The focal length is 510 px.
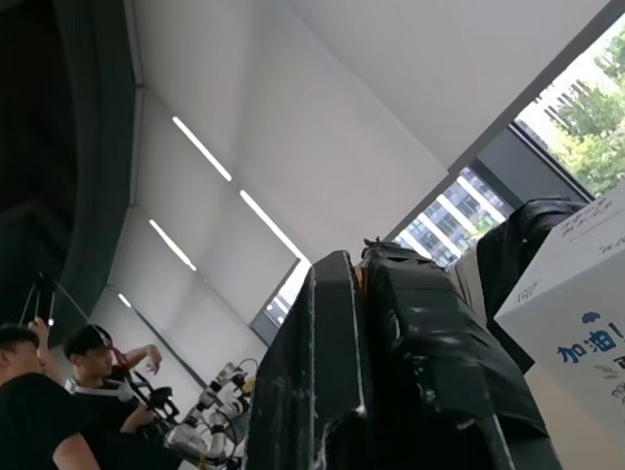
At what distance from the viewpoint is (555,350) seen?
0.30 m

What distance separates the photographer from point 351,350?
6.3 cm

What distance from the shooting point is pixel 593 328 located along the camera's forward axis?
28.1 centimetres

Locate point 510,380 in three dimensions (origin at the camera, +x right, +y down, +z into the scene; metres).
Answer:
(0.024, 0.017, 0.061)

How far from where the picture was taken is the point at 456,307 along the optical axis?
0.229ft

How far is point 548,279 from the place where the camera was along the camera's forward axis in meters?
0.31

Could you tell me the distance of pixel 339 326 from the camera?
6.7 centimetres

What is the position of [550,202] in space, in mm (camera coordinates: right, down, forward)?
(449, -61, 963)

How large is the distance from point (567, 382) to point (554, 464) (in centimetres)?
28.9

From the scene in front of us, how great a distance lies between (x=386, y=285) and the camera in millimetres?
74

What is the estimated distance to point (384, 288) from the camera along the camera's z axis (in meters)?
0.07

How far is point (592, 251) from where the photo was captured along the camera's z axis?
0.28m

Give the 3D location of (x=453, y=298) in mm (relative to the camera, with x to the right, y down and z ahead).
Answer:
(20, 9, 72)
